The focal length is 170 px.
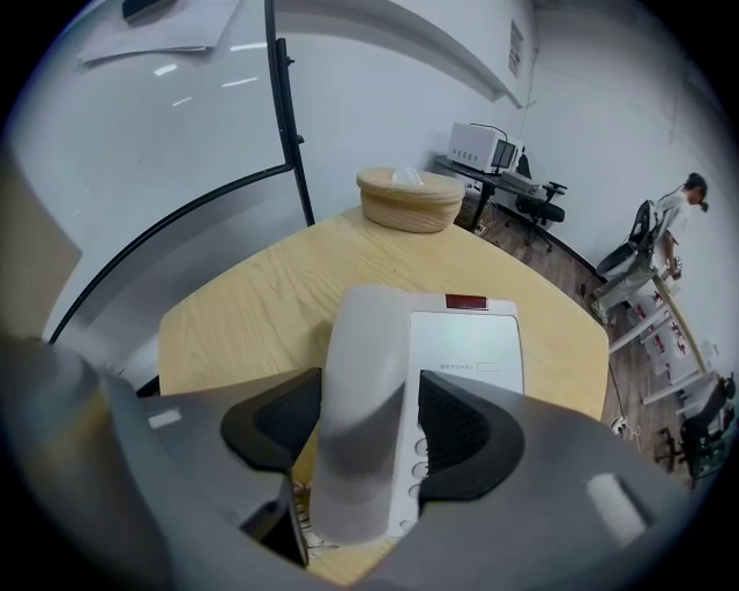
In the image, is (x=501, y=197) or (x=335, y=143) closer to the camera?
(x=335, y=143)

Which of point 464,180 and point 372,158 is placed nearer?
point 372,158

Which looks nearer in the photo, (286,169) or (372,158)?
(286,169)

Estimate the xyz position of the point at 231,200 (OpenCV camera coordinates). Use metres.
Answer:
(-0.527, -0.345, 0.516)

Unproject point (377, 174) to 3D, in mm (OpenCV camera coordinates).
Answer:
(13, -225, 302)

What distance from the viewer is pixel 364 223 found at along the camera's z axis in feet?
1.074

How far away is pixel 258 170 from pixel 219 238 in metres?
0.431

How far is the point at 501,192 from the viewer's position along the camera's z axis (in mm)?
1742

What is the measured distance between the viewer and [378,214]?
0.305m

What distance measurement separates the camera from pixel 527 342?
173mm

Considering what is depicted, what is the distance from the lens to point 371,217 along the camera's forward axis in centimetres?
32.3

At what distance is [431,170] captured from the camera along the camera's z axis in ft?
3.549

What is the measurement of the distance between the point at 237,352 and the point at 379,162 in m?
1.025

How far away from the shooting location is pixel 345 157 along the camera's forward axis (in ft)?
2.296

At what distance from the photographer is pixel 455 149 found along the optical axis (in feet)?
2.680

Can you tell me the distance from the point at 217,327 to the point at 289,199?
0.662 m

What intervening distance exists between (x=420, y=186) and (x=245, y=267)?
0.329 meters

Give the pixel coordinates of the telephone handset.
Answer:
(360, 380)
